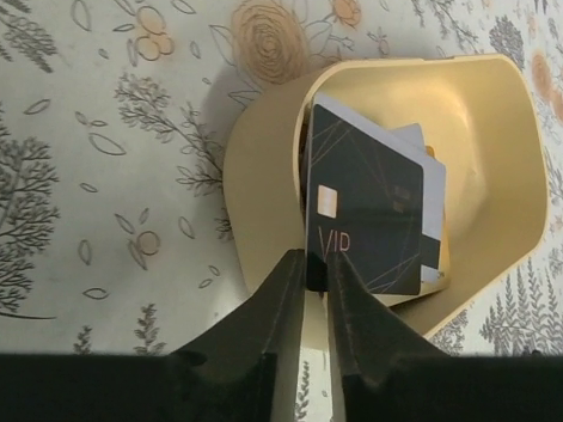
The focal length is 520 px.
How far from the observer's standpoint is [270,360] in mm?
83

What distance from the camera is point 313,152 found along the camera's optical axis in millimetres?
154

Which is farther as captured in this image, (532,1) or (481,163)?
(532,1)

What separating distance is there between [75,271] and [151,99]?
5.7 centimetres

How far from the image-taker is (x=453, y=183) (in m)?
0.270

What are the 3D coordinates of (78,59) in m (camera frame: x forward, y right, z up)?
(0.152, -0.058, 0.044)

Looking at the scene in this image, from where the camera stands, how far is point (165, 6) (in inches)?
6.75

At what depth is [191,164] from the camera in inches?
6.86

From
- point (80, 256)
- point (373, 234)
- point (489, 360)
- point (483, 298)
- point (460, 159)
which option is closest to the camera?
point (489, 360)

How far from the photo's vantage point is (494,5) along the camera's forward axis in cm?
34.1

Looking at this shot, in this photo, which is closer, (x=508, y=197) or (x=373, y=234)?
(x=373, y=234)

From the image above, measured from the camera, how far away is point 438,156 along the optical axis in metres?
0.261

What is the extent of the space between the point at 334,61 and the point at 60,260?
0.140 meters

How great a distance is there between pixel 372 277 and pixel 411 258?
28 millimetres

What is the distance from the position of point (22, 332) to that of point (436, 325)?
0.457 feet

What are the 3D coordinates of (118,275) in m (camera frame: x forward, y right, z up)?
(0.155, -0.047, -0.019)

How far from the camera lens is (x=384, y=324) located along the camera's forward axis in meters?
0.092

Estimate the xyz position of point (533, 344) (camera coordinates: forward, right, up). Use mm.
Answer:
(340, 173, -92)

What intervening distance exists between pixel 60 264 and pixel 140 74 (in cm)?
6.2

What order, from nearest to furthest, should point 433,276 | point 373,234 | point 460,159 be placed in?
1. point 373,234
2. point 433,276
3. point 460,159

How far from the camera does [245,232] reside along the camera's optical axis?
17.1cm

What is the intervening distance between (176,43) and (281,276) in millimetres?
94
